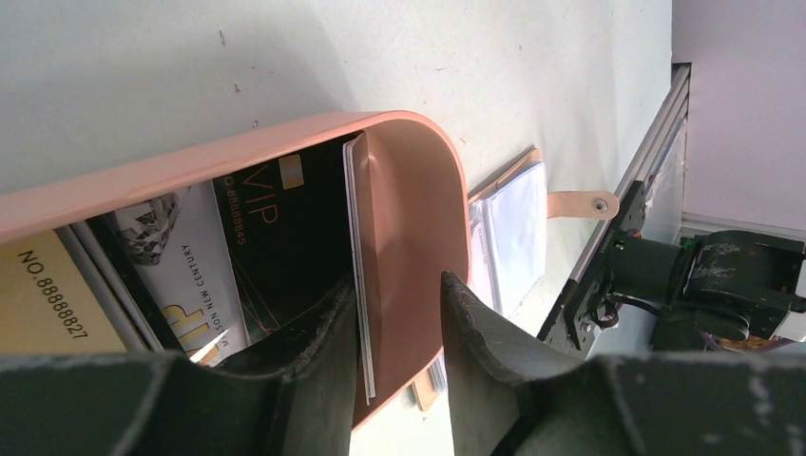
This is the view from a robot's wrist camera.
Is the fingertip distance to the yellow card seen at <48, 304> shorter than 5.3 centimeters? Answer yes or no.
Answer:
No.
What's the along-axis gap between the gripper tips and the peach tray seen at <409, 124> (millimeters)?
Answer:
31 millimeters.
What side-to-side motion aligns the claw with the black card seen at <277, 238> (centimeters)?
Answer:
Left: 4.2 centimeters.
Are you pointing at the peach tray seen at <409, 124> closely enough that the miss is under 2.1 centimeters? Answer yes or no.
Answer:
No.
